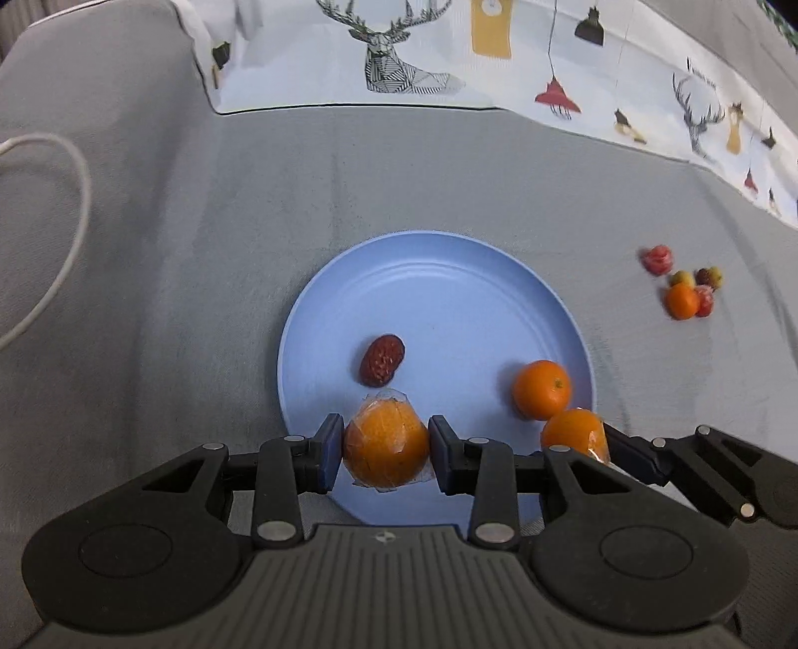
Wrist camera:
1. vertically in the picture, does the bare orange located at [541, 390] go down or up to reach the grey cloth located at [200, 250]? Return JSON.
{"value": "up"}
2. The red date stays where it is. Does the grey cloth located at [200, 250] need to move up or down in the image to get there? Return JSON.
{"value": "down"}
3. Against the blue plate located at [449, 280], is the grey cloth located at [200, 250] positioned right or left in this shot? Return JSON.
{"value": "left"}
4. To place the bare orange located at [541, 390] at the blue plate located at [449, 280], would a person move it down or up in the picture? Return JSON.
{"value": "up"}
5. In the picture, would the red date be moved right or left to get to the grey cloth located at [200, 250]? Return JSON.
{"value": "left"}
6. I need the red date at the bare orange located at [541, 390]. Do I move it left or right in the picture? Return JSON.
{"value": "right"}
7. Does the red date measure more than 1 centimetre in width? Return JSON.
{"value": true}
